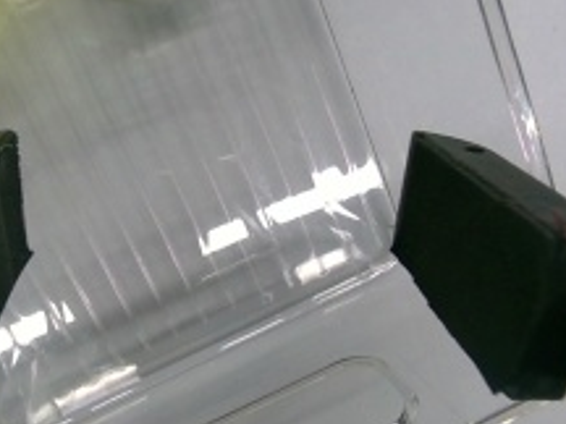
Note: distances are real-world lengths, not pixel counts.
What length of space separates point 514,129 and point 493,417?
0.108 m

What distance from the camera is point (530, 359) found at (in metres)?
0.088

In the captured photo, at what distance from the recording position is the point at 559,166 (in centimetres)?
21.1

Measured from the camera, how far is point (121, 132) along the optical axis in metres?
0.162

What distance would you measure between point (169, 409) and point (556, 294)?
14.0 cm

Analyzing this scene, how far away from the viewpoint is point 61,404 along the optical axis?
17.6cm

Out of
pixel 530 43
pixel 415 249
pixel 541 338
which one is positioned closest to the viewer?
pixel 541 338

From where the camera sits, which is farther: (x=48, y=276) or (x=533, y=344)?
(x=48, y=276)

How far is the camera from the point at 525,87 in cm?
19.9

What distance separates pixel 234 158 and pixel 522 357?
0.348 feet

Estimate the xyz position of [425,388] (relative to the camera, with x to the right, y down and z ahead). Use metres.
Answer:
(0.050, 0.064, 0.218)

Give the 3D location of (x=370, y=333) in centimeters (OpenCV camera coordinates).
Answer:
(2.9, 4.2, 20.5)

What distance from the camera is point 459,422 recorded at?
8.91 inches

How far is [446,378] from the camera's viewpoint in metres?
0.219

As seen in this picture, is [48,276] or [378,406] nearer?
[48,276]

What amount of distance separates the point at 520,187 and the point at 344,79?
0.309 feet

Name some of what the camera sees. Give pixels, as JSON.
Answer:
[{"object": "clear plastic box", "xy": [247, 283]}]

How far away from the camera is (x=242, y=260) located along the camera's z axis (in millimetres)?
184
